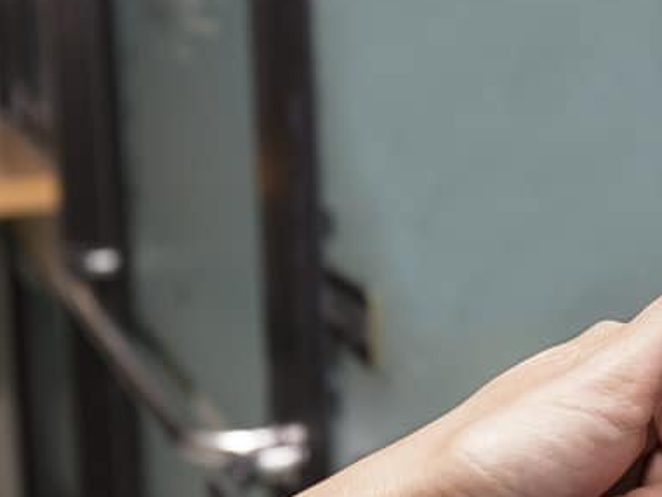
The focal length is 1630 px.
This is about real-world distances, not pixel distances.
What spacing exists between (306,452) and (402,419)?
194mm

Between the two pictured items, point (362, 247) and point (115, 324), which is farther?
point (115, 324)

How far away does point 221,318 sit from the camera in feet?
5.28

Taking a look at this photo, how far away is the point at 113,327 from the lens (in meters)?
1.85

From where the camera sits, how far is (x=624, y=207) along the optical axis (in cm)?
73

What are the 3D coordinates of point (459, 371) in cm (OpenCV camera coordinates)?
(8, 7, 98)

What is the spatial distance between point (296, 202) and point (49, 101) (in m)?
1.05

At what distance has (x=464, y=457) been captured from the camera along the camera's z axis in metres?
0.57

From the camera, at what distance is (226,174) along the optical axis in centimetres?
155

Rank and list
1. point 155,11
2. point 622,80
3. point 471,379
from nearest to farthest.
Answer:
1. point 622,80
2. point 471,379
3. point 155,11

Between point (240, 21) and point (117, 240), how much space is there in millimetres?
676

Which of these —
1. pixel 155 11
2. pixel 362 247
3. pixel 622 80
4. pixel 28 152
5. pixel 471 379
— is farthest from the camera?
pixel 28 152

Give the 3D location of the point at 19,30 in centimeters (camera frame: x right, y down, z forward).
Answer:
(-52, -37, 278)

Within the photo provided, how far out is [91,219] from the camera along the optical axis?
2.15m

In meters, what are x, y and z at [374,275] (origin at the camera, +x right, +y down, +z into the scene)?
(0.03, 0.02, 1.14)

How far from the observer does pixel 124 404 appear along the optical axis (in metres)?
2.16

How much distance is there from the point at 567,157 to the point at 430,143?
0.69ft

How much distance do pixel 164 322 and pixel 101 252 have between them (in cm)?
20

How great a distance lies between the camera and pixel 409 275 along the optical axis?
1.06 metres

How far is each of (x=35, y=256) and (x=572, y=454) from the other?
6.89 feet

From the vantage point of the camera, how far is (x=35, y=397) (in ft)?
9.49

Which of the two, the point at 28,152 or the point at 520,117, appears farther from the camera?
the point at 28,152

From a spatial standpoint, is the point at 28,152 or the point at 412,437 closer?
the point at 412,437
